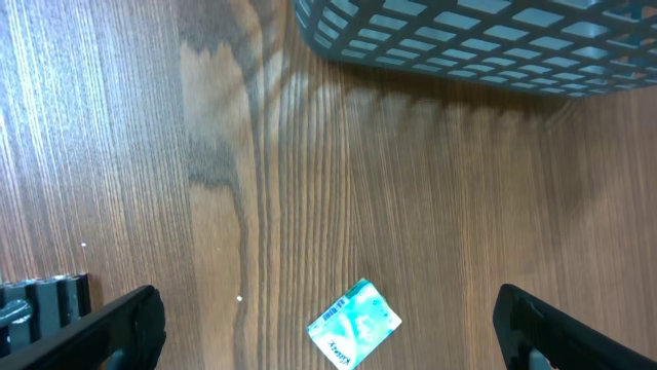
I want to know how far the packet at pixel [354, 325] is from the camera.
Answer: 30.7 centimetres
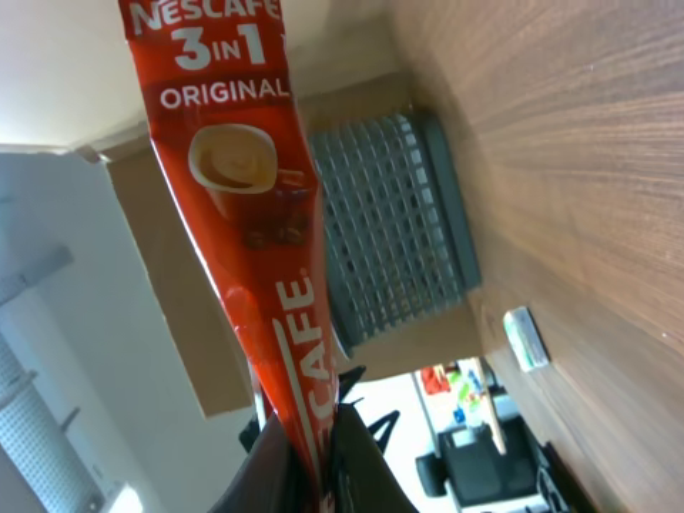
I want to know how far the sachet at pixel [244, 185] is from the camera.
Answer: 8.1 centimetres
